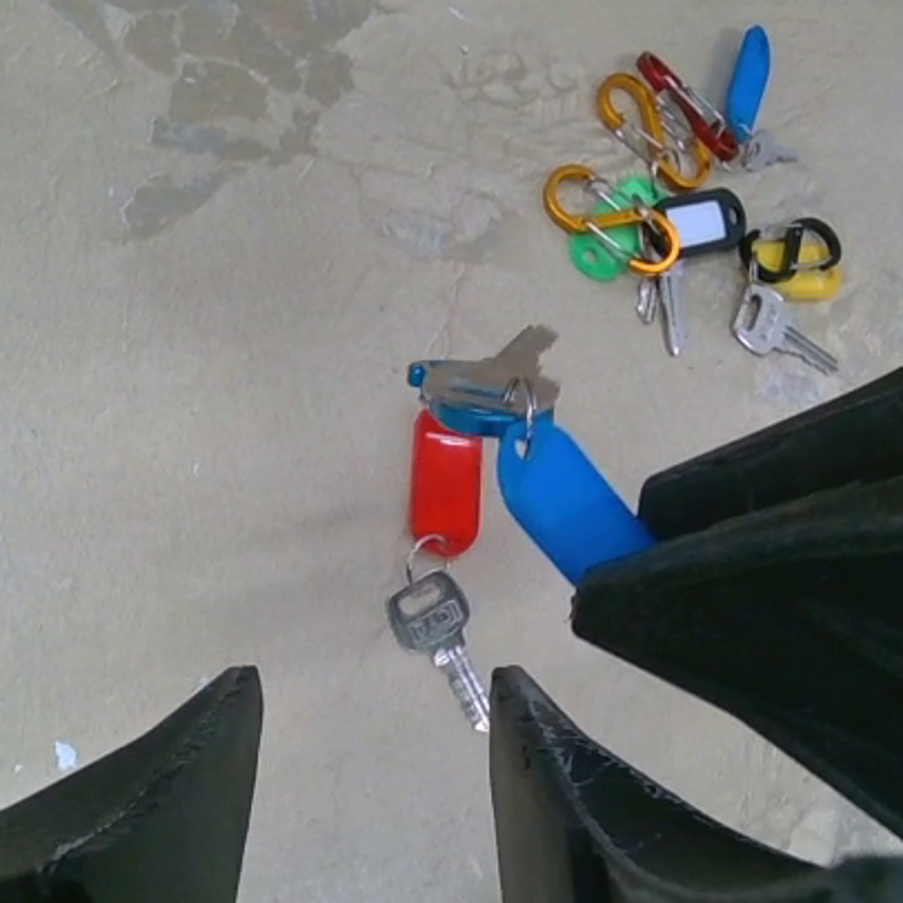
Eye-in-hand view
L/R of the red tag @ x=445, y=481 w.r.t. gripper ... right
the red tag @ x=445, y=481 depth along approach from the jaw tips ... 11 cm
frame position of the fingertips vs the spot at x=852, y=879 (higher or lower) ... higher
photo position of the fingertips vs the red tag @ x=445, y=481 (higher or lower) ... lower
